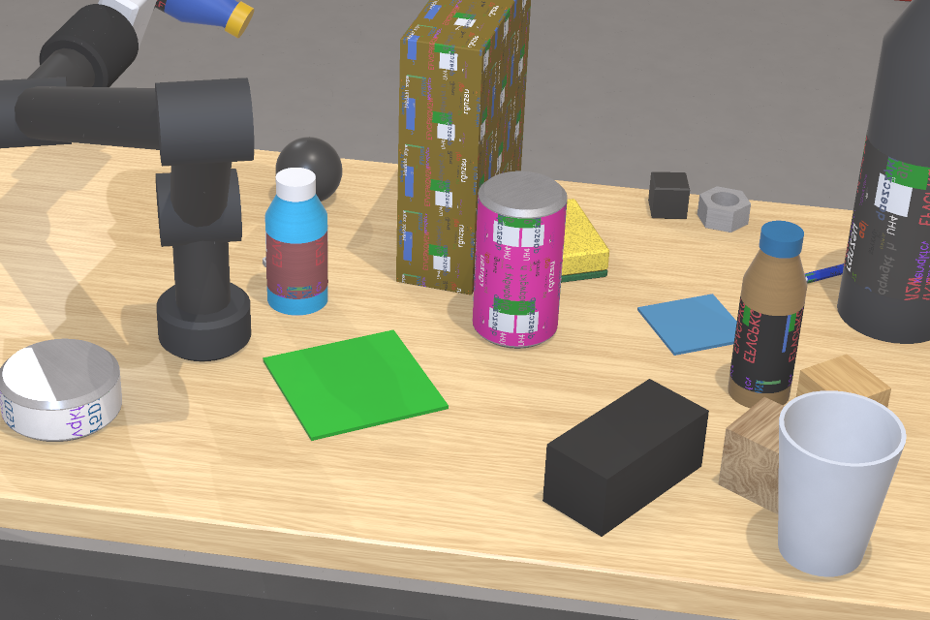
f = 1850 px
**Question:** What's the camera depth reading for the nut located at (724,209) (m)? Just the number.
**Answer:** 1.56

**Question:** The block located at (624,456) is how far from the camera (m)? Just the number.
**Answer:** 1.22

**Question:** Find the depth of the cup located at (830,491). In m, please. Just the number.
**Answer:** 1.16

